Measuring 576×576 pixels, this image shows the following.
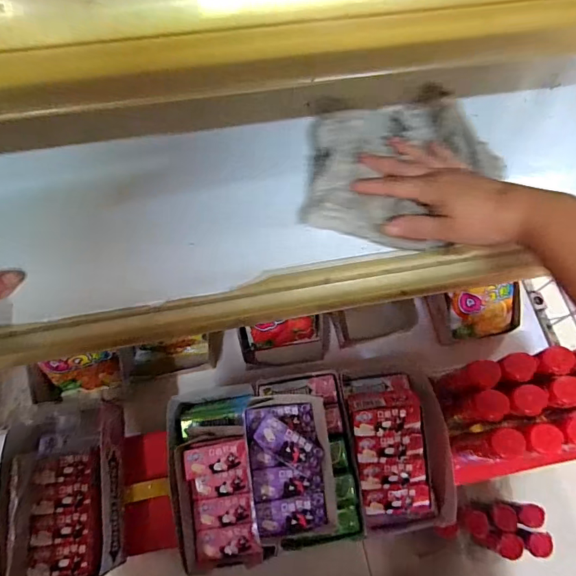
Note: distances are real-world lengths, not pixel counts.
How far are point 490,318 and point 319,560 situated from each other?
1.440 ft

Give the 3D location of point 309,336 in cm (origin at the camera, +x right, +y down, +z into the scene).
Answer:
(3.1, 6.7, 58.6)

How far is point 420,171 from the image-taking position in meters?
0.38

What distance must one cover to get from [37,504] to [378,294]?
0.39 metres

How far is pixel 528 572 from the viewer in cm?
60.8

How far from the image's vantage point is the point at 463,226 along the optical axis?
0.34m

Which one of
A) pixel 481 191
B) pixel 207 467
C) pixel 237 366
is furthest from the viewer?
pixel 237 366

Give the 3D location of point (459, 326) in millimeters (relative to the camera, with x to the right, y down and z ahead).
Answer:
(237, 53, 583)

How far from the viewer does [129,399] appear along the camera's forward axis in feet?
1.82

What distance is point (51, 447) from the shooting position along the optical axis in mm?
465

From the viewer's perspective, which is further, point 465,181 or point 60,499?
point 60,499

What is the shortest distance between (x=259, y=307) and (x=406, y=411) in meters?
0.18

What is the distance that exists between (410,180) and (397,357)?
31.9cm

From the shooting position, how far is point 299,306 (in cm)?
37.9

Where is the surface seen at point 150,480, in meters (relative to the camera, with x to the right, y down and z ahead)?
(-0.148, 0.207, 0.460)

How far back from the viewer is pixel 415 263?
0.37 m

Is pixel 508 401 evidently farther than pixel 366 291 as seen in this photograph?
Yes

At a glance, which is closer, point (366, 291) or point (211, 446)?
point (366, 291)

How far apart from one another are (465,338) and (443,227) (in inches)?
12.30

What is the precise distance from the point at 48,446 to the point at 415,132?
49.5 centimetres

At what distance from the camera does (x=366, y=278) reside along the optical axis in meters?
0.37

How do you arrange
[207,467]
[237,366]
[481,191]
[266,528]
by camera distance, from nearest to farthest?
1. [481,191]
2. [266,528]
3. [207,467]
4. [237,366]

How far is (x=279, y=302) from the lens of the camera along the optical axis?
0.37 meters
